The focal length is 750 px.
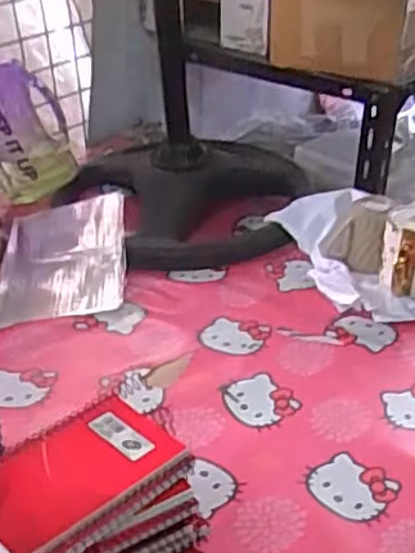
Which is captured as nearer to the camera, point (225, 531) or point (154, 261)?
point (225, 531)

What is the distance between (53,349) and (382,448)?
399 millimetres

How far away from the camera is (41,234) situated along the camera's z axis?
119.0cm

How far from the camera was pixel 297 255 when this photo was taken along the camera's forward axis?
3.484 ft

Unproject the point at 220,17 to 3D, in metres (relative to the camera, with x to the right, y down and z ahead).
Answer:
(0.024, -0.430, 1.348)

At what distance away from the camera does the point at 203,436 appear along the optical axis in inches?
29.35

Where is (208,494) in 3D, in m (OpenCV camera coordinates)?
(0.001, 0.206, 0.682)

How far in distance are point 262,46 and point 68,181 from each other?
1.281 ft

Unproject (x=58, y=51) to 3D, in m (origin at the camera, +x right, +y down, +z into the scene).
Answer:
(-0.258, -0.384, 1.396)

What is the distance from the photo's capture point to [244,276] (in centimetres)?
102.0

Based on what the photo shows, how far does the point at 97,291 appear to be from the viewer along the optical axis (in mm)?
1172

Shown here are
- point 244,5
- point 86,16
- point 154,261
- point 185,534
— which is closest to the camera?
point 185,534

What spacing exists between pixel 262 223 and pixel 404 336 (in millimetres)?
316

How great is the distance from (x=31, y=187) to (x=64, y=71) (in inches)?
10.58

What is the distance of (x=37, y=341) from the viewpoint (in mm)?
898

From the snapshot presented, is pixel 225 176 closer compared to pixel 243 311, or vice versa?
pixel 243 311

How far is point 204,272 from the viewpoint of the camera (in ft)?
3.358

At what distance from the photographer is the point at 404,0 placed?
1090mm

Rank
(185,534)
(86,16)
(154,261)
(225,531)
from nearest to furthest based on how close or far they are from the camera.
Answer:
(185,534), (225,531), (154,261), (86,16)

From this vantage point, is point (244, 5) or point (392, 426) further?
point (244, 5)

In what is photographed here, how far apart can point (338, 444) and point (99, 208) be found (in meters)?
0.580

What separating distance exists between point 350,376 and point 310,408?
0.075 meters

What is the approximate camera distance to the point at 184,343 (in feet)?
2.912
